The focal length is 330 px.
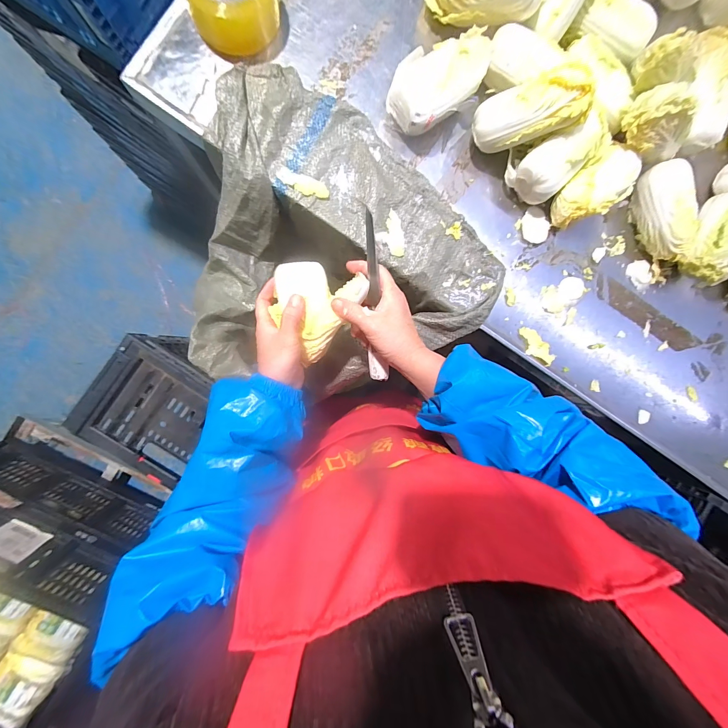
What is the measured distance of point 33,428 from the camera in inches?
41.15

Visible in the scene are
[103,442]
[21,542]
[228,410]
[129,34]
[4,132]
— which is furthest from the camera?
[4,132]

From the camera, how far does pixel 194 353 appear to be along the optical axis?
505mm

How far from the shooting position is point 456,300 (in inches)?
19.75

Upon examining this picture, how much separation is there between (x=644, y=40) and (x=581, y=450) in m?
0.59

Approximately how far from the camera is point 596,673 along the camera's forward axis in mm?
153

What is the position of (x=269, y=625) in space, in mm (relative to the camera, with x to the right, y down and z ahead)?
(-53, 146, 184)

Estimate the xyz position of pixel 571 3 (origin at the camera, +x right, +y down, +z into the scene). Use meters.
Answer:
(0.264, -0.458, 0.419)

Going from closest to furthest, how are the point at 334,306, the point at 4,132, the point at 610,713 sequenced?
the point at 610,713 < the point at 334,306 < the point at 4,132

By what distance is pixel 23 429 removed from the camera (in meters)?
1.03

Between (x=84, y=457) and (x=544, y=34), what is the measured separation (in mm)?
1601

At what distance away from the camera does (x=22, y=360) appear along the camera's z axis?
1088mm

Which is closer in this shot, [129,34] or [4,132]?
[129,34]

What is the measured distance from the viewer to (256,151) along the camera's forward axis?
0.44 metres

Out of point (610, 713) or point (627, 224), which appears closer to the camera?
point (610, 713)

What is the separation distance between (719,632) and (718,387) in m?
0.61

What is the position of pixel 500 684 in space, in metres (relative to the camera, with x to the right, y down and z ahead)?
(0.058, 0.135, 0.138)

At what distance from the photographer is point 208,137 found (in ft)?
1.44

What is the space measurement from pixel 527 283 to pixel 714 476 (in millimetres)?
480

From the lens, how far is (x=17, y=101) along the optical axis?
96.2 cm

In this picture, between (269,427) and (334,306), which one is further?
(334,306)

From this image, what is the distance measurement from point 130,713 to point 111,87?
77.1 cm

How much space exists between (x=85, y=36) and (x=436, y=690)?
786 millimetres
